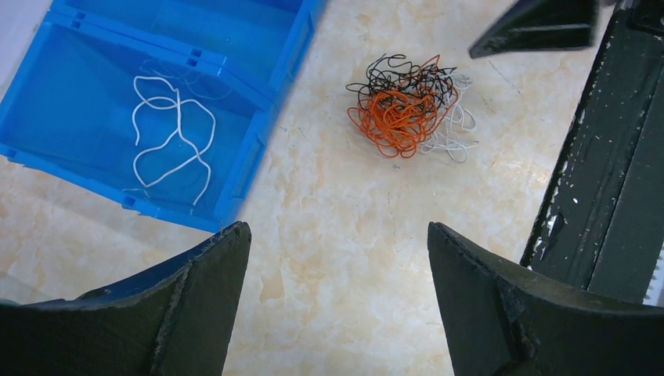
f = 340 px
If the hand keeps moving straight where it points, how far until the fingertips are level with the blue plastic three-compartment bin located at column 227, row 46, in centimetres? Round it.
34 centimetres
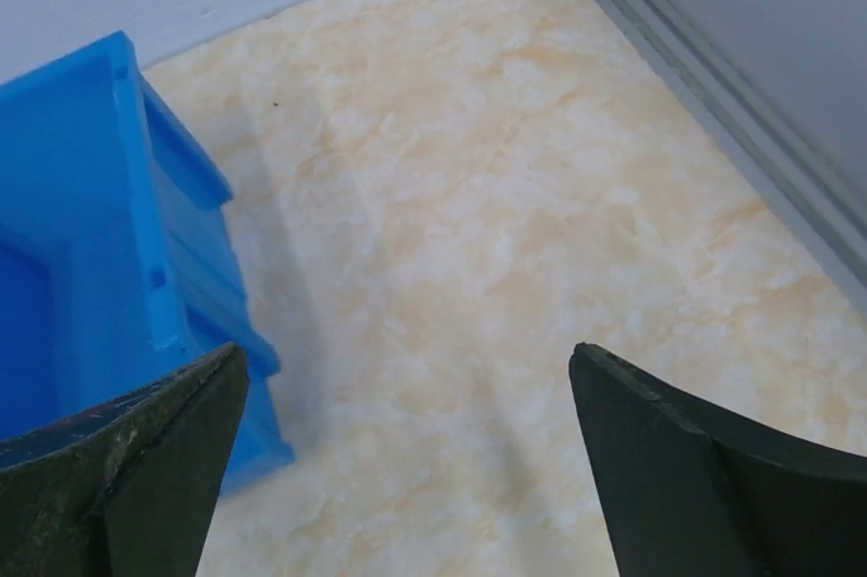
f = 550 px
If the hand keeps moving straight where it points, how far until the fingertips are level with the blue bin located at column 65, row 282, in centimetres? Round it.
15 centimetres
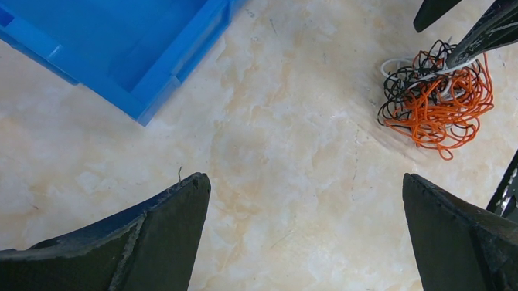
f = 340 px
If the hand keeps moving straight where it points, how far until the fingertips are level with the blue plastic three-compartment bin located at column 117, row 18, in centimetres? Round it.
18 centimetres
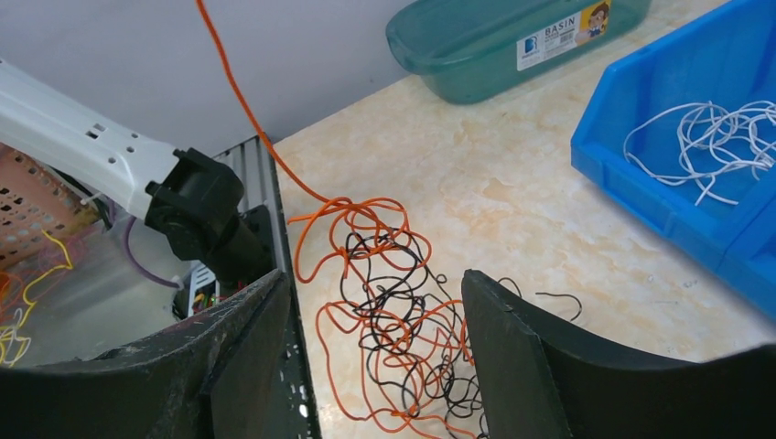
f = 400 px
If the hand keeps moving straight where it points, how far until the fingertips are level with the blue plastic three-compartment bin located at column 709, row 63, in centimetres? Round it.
25 centimetres
